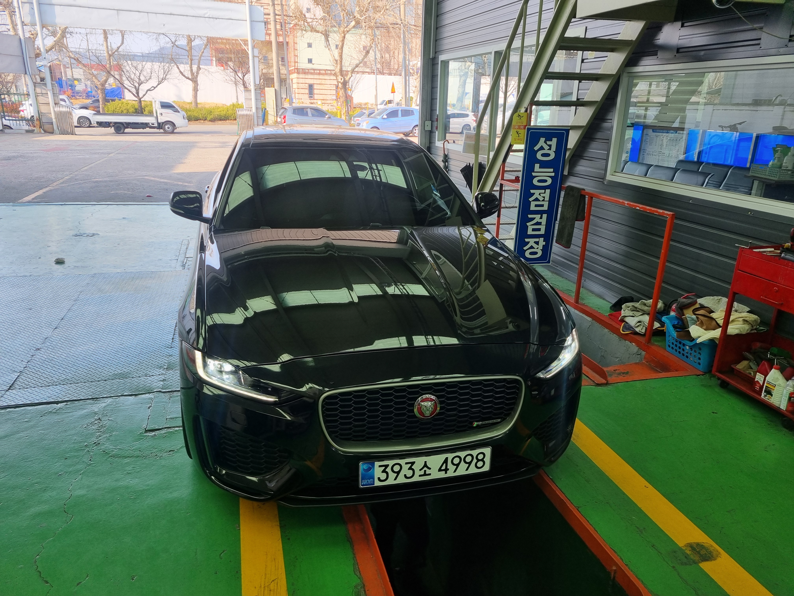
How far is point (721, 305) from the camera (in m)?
3.979
